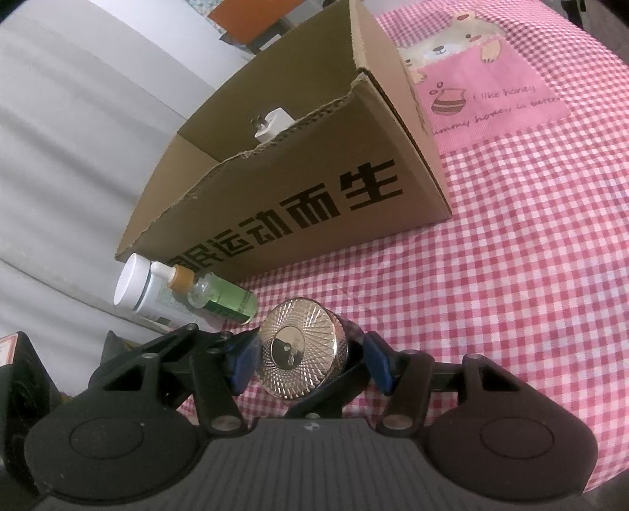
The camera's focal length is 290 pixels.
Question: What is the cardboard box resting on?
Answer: A pink and white checked cloth

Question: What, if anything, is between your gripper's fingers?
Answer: A round container with a shiny, ridged metallic lid is between my fingers.

Question: Between pixel (225, 240) and the patterned gold lid @ (304, 350), how far is it (cm)? Just the number.
Answer: 13

Question: the depth at the white charger plug @ (271, 122) (cm)? Just the number.
Answer: 30

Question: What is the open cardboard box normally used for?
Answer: Packing, shipping or storing items

Question: what depth is the patterned gold lid @ (304, 350) at
(in cm) Just the number.
Answer: 13

Question: Work out how far the green dropper bottle @ (212, 294) is from the camera's viewpoint. (in cm) Just the number.
Answer: 23

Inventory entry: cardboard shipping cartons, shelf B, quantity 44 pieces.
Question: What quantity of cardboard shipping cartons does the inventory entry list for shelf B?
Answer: The entry lists 44 pieces.

